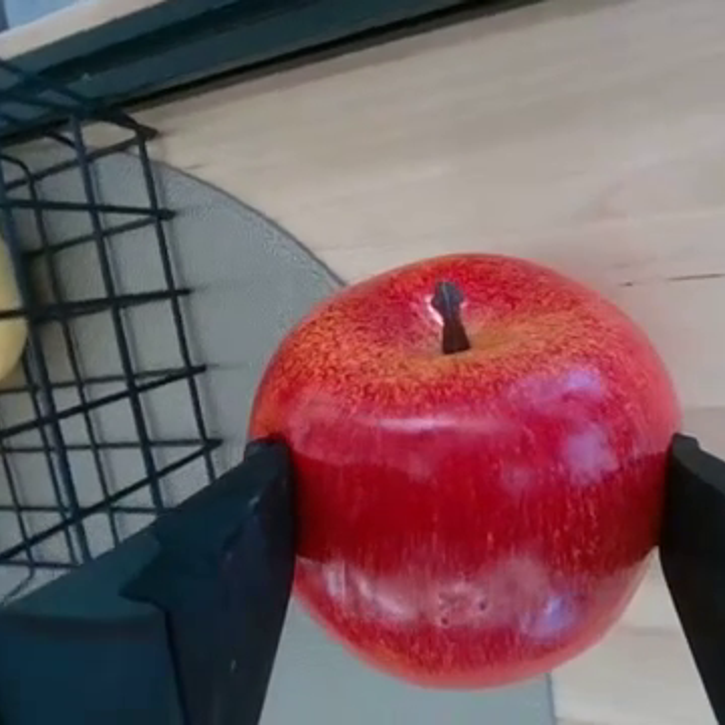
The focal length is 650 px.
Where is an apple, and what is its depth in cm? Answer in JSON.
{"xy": [468, 403], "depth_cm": 8.9}
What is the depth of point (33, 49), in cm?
19.7
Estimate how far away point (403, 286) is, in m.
0.115
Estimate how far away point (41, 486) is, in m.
0.271
